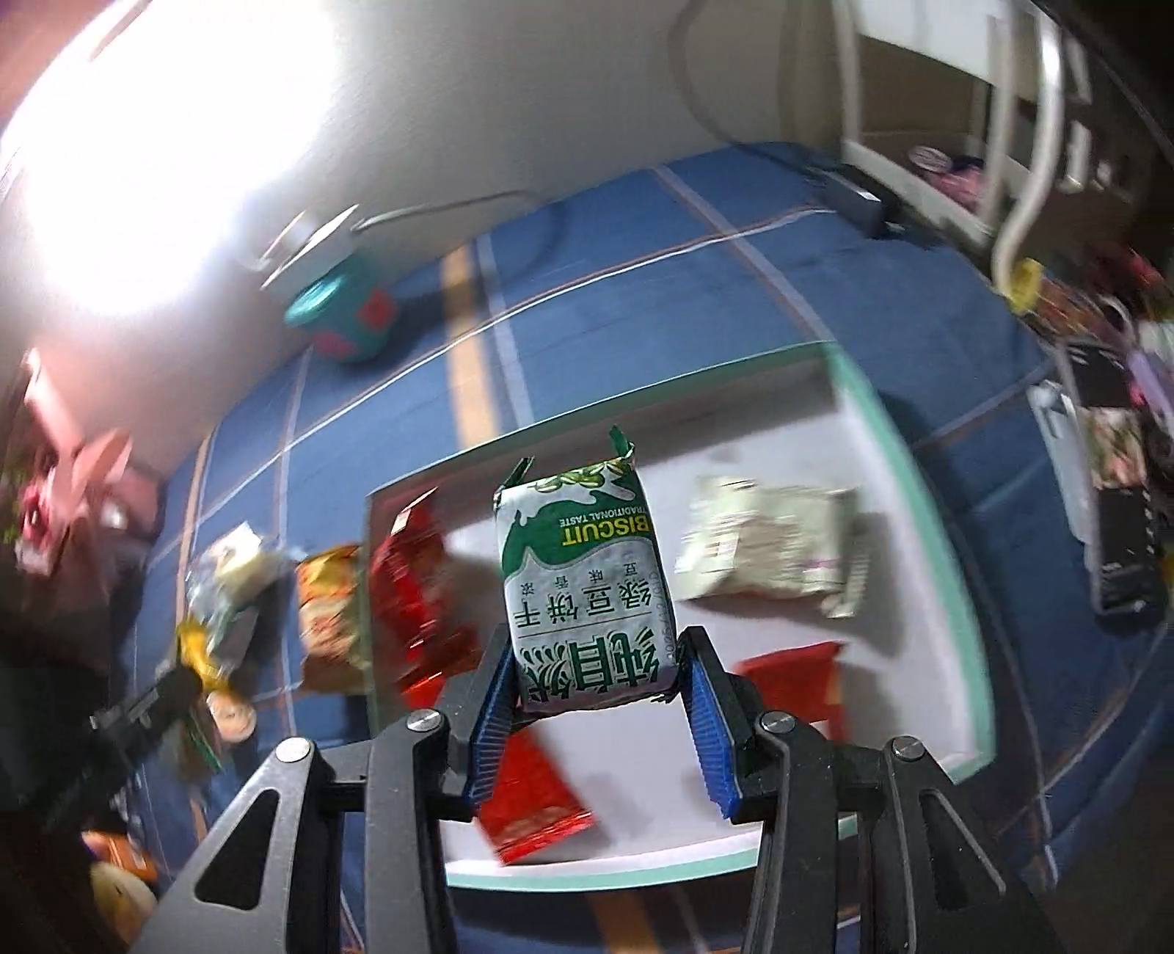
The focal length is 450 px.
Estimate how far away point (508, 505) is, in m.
0.114
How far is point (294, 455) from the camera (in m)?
0.353
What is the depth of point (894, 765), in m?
0.058
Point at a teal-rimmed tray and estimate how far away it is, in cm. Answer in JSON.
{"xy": [905, 502], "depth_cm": 18.8}
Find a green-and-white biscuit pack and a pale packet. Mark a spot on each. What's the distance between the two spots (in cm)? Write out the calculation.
Green-and-white biscuit pack: pixel (587, 587), depth ≈ 10.6 cm
Pale packet: pixel (763, 550), depth ≈ 19.4 cm
Gap across the image ≈ 7.8 cm
Depth gap = 19.4 - 10.6 = 8.8 cm
Straight-line distance = √(gap across the image² + depth gap²) = √(7.8² + 8.8²) = 11.8 cm
